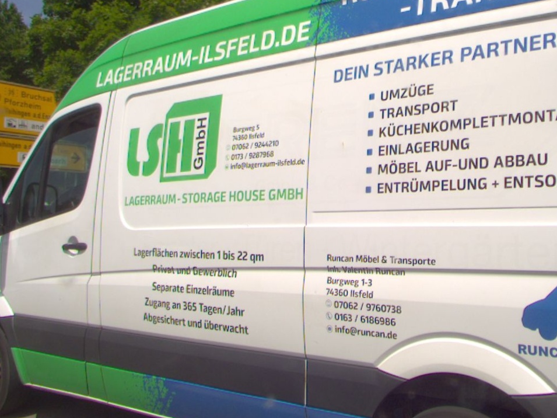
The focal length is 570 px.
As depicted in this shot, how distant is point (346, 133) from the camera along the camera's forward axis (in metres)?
2.55

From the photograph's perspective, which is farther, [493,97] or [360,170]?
[360,170]

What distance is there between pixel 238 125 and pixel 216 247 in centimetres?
61

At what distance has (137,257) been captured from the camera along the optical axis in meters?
3.36

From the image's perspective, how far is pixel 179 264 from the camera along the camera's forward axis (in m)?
3.14

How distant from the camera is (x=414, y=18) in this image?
7.93 feet

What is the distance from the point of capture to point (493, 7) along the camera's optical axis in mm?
2191

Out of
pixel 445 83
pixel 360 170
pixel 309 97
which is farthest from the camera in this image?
pixel 309 97

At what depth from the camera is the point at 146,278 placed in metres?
3.31

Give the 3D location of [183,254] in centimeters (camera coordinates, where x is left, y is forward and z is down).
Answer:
(49, 311, 23)

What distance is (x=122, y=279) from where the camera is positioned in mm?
3455

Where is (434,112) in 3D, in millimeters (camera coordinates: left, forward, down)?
(-640, 2290, -380)

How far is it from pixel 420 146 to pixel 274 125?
0.81m

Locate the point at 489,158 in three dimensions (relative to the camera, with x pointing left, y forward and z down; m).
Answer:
(-0.82, 2.14, -0.19)

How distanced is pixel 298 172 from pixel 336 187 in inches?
8.7

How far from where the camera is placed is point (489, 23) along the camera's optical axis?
219cm

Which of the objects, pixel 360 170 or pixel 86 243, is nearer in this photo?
pixel 360 170

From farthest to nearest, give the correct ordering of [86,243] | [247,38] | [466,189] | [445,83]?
[86,243], [247,38], [445,83], [466,189]

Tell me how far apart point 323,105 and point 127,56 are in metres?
1.59

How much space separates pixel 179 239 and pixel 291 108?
0.92 meters

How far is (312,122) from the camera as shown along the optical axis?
2702mm

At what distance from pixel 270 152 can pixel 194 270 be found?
0.73 m
